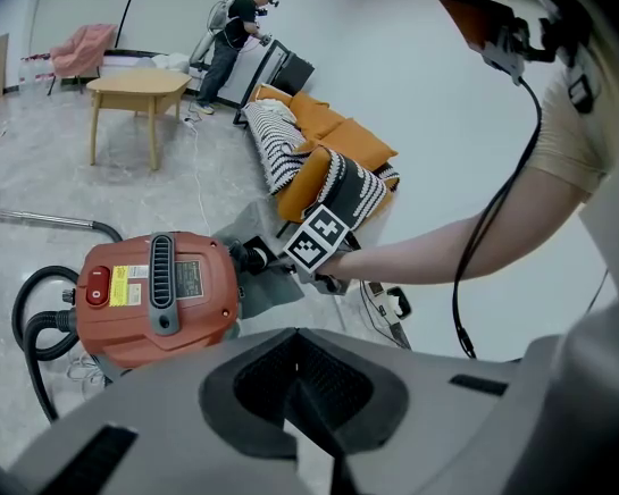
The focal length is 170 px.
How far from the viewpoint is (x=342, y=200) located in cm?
82.5

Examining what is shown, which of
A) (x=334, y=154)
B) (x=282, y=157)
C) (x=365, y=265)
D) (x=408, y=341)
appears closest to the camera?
(x=365, y=265)

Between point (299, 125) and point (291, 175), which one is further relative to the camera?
point (299, 125)

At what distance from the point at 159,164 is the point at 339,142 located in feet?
3.930

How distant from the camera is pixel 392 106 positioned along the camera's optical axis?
107.7cm

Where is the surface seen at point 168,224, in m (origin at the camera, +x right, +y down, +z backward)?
(-0.647, -0.108, -0.648)

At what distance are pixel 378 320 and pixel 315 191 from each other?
79.5 centimetres

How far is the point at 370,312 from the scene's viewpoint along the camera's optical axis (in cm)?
97.1

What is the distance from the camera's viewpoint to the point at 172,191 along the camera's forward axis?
0.747m

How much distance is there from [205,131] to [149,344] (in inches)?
71.51

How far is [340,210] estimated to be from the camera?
87.7 centimetres

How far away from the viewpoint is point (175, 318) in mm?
165

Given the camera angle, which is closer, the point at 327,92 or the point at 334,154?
the point at 334,154

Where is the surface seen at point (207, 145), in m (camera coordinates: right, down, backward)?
(-0.821, -0.839, -1.148)

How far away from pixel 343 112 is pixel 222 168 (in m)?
1.283

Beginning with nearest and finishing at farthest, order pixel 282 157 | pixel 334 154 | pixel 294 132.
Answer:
1. pixel 334 154
2. pixel 282 157
3. pixel 294 132

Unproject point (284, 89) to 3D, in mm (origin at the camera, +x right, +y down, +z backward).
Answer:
(-268, -1962, -1669)

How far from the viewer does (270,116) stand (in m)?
1.240

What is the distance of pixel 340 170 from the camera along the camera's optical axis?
2.320ft

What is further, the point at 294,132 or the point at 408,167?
the point at 294,132

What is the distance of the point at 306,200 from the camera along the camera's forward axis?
2.646 ft

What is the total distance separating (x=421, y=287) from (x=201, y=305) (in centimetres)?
117.8

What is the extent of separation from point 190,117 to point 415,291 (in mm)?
2502
